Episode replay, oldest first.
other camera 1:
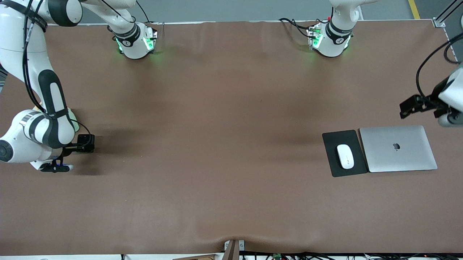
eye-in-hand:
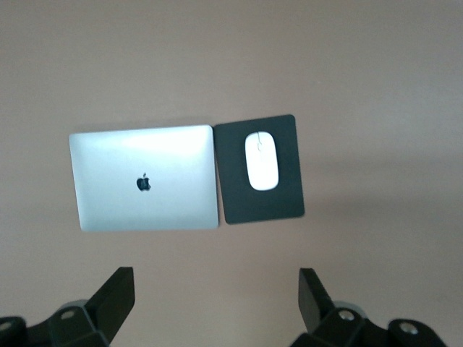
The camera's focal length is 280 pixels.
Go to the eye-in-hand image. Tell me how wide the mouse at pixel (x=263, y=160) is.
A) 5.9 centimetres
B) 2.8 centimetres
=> A)
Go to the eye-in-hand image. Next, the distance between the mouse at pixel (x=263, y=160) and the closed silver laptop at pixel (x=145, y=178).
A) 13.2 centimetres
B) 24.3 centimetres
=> B)
